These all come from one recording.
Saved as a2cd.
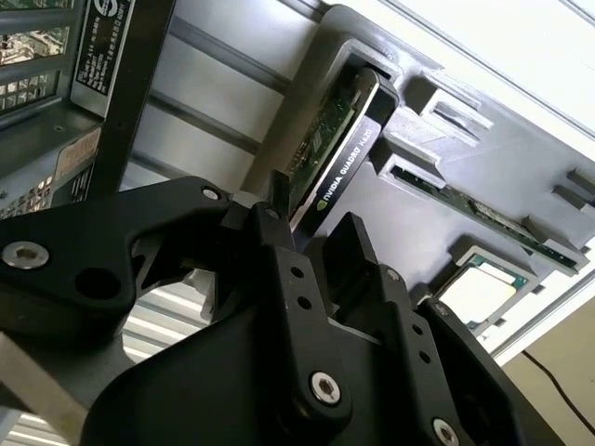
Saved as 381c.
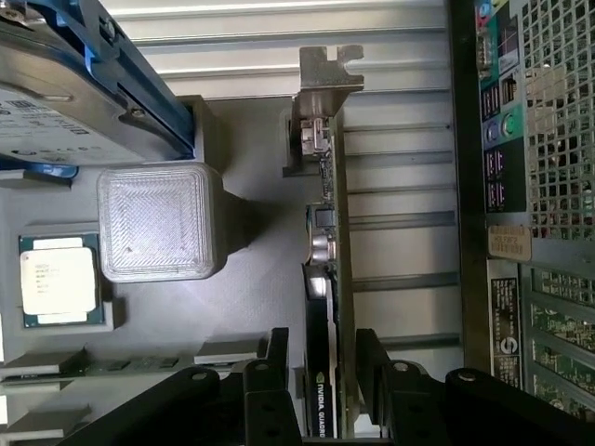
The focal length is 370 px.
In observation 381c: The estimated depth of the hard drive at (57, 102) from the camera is 12.0cm.
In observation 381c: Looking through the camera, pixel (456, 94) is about 21.1cm away.
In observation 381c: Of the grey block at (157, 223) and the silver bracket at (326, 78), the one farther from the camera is the silver bracket.
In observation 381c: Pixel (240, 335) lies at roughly 22.7cm from the camera.
